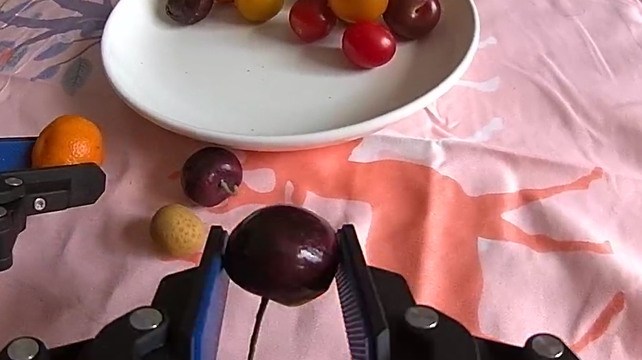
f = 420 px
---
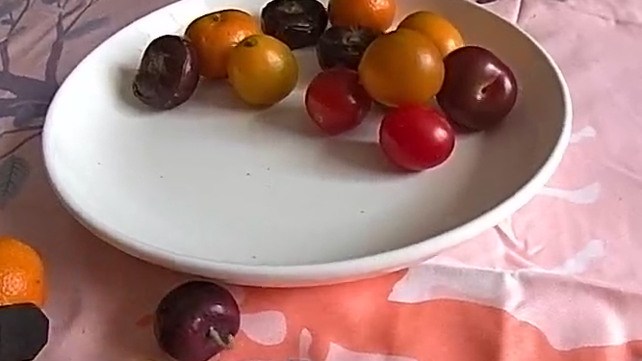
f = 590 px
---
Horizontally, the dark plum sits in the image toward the left.
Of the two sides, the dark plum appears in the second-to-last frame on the left.
